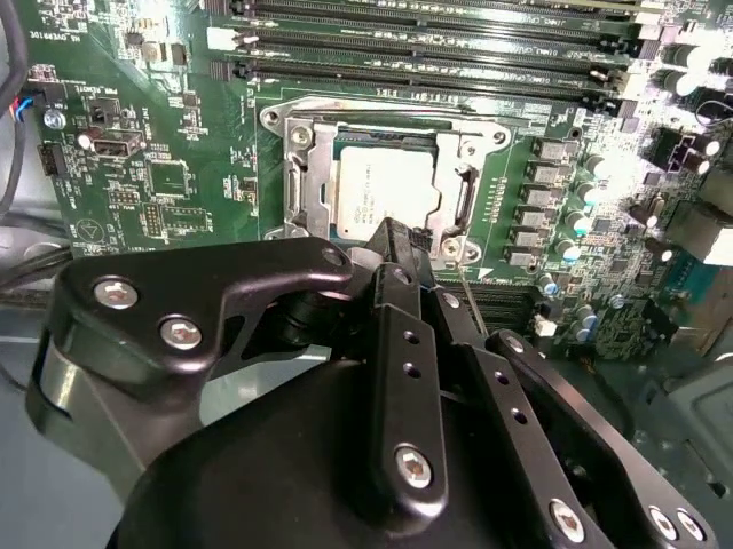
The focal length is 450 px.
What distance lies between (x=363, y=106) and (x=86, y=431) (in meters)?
0.149

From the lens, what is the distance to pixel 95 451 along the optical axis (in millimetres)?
69

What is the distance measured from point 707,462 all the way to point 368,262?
0.540ft

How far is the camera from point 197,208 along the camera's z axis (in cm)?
20.4

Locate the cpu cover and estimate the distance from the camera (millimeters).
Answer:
[300, 183], 192 millimeters

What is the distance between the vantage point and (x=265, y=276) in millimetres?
93

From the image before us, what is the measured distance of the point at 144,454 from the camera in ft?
0.204

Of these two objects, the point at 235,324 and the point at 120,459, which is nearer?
the point at 120,459

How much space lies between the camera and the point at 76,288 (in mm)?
69

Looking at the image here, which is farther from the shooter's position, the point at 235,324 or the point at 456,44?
the point at 456,44

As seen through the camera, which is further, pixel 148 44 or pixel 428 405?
pixel 148 44

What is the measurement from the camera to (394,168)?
0.188m

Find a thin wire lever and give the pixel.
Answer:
[464, 286]

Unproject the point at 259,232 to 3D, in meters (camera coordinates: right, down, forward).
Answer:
(-0.049, -0.018, 0.211)

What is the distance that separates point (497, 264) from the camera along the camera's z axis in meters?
0.222

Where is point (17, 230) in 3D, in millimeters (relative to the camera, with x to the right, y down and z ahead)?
(-176, -21, 226)

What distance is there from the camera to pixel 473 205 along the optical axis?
0.199 m

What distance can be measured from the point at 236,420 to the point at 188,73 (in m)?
0.154
